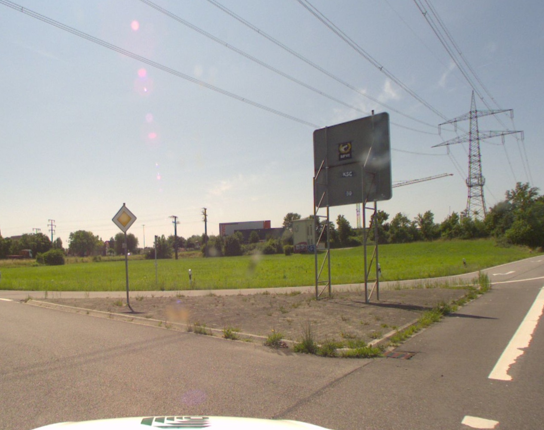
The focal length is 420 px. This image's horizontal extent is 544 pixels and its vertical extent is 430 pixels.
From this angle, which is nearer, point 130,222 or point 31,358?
point 31,358

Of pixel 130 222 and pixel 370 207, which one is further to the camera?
pixel 370 207

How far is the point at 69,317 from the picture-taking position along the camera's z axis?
32.1 ft

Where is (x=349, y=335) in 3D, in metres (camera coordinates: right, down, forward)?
(1.26, 2.09, 7.67)

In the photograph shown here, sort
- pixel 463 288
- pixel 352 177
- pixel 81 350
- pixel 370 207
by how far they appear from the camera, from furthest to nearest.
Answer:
pixel 463 288 > pixel 352 177 > pixel 370 207 > pixel 81 350

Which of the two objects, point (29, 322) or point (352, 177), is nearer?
point (29, 322)

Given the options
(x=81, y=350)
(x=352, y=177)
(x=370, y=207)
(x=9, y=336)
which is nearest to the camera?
(x=81, y=350)

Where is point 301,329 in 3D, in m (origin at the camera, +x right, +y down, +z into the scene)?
(0.41, 1.88, 7.11)

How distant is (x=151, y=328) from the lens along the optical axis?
8.40 metres

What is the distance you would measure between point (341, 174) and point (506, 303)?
5.63 m

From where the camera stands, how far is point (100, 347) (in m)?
6.53

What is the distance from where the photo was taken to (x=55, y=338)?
7217mm

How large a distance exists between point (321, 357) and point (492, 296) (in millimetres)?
10340

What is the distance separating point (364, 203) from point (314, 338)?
20.5 ft

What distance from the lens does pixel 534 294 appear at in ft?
50.1

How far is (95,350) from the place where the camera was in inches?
249

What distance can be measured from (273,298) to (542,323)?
6.40 metres

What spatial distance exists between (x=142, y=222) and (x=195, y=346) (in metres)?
6.01

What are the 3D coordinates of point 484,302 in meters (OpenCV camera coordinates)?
(5.70, 2.51, 13.39)

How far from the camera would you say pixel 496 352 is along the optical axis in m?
6.89

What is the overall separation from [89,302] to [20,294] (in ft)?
23.3

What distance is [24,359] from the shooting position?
5.53 meters

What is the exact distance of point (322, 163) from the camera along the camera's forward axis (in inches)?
561
